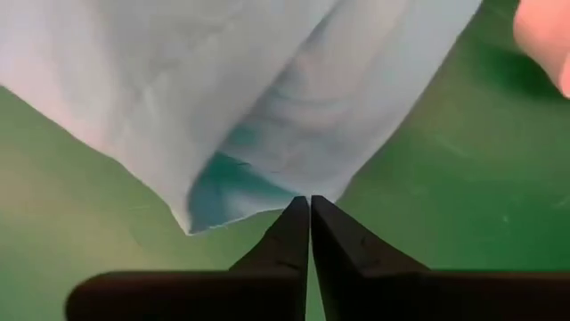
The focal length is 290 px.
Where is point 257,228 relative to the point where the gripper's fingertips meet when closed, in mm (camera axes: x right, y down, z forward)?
(-26, 20, 55)

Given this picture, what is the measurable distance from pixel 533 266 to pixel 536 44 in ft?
0.426

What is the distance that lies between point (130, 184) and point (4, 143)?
6.8cm

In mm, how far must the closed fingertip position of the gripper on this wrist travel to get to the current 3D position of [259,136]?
54

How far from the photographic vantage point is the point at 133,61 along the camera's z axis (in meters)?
0.136

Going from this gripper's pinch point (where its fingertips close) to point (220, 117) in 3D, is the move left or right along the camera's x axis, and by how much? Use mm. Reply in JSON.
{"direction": "left", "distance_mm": 43}

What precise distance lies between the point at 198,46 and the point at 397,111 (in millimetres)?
102

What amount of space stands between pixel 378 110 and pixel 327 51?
0.126ft

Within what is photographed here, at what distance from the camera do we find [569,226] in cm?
16.1

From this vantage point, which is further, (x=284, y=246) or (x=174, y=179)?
(x=174, y=179)

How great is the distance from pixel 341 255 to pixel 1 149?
18.7 cm

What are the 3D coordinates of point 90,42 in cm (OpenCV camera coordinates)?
(-9.1, -5.6, 13.4)

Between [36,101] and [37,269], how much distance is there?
10.5 cm

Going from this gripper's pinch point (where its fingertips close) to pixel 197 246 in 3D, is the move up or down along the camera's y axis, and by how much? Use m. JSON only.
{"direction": "down", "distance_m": 0.031}

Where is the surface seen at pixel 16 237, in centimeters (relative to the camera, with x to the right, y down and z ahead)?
(-15.8, 4.5, 16.8)

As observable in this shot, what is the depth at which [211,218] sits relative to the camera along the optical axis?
151 millimetres

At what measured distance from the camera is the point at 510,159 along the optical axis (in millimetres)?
151

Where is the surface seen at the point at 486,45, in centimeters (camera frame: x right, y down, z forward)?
(9.6, -5.5, 13.5)

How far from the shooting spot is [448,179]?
6.07 inches

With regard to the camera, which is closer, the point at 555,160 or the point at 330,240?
the point at 330,240

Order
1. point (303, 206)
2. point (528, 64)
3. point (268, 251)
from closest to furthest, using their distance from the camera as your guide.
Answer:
point (268, 251) < point (303, 206) < point (528, 64)

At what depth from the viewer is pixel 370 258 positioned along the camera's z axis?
0.199ft

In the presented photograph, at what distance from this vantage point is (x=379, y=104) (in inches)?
5.62

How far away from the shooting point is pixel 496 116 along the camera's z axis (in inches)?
5.70

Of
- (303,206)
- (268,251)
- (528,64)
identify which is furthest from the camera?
(528,64)

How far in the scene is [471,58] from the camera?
137mm

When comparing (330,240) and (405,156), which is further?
(405,156)
